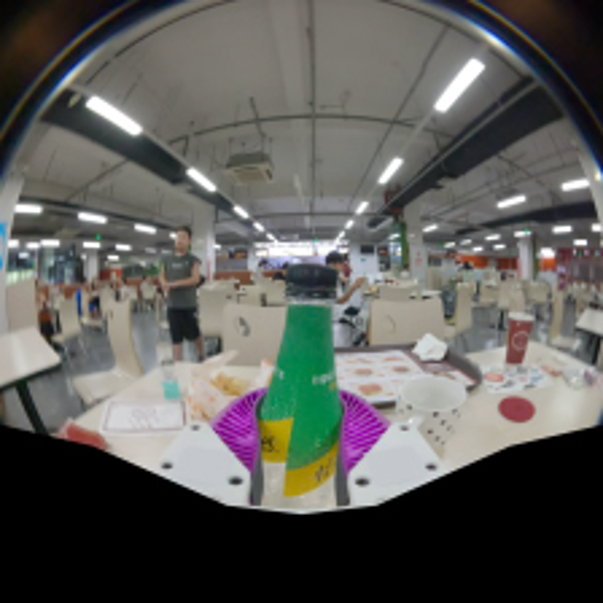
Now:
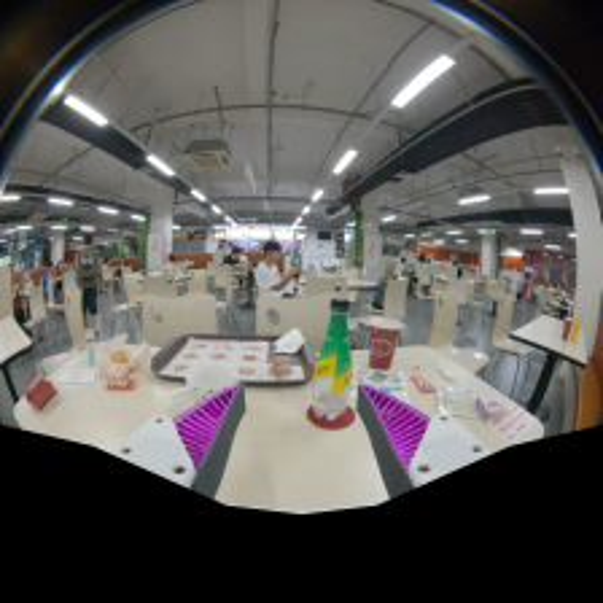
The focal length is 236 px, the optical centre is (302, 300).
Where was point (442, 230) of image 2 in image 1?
[481, 236]
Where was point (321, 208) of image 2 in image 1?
[363, 221]
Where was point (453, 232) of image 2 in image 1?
[491, 238]
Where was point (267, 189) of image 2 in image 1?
[310, 204]
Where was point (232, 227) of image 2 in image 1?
[274, 245]
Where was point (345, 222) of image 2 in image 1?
[388, 234]
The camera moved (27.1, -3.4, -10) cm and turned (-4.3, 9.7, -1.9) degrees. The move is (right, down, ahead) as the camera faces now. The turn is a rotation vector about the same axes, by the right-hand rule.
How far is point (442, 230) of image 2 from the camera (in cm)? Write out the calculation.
Same point in image 1: (481, 236)
Lens distortion: too large to triangulate
Depth by eye ≈ 701.6 cm
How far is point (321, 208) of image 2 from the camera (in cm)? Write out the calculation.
Same point in image 1: (363, 221)
Lens distortion: small
With the camera's turn undone = (363, 221) rotated by (4.3, -9.7, 1.9) degrees = (326, 205)
Disparity in x = 326 - 321 = 5 px, too small to triangulate
Depth by eye ≈ 785.1 cm
